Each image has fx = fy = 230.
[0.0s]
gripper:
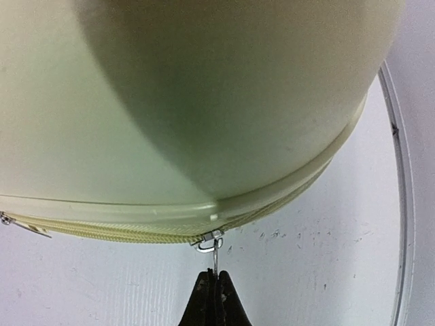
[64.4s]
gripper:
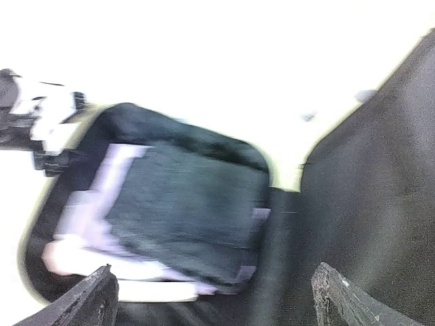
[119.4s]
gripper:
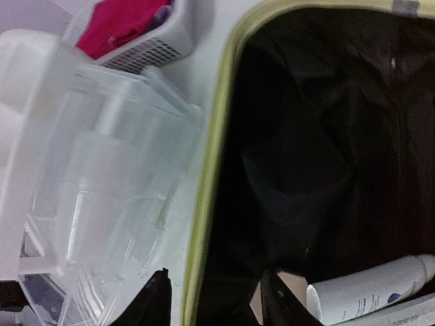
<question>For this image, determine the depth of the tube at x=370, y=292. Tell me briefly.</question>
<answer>It's roughly 15.3 centimeters from the lens.</answer>
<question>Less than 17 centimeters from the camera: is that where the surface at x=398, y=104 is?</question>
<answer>Nope</answer>
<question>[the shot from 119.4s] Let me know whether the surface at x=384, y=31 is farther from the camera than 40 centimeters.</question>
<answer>Nope</answer>
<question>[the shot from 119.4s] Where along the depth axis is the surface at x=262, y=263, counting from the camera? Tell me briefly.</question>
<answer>23.8 centimeters or so.</answer>
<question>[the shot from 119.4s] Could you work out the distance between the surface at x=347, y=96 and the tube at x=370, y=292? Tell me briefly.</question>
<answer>Estimated: 20.9 centimeters.</answer>
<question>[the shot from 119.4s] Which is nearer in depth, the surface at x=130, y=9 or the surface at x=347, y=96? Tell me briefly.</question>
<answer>The nearer one is the surface at x=347, y=96.</answer>
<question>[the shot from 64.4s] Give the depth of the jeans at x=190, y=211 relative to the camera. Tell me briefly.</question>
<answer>Roughly 37.7 centimeters.</answer>
